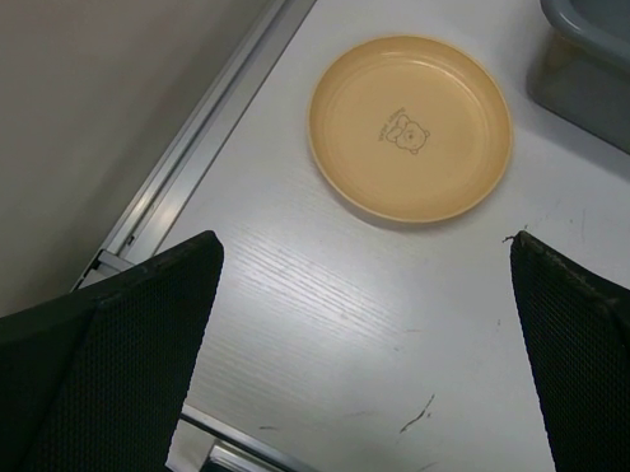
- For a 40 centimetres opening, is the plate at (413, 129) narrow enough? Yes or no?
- Yes.
